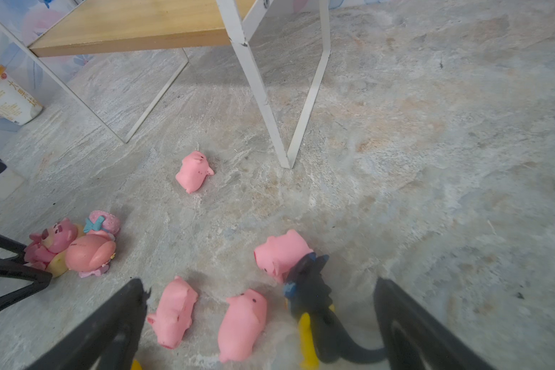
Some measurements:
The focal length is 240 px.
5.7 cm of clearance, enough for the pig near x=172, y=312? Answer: yes
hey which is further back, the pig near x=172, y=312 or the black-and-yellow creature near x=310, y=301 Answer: the pig
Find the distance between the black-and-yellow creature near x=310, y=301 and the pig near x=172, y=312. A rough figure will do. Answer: approximately 12 cm
